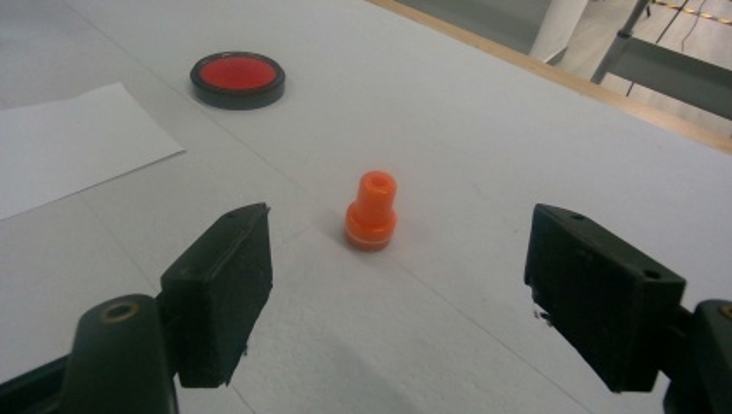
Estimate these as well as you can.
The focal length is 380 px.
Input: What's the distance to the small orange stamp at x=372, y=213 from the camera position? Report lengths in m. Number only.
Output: 0.181
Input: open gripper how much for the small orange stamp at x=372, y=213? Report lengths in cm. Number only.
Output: 2.4
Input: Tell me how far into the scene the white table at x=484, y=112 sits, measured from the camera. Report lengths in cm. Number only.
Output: 31.4
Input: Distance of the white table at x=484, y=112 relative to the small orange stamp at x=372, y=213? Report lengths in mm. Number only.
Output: 184
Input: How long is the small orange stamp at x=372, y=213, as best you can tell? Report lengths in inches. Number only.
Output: 1.6
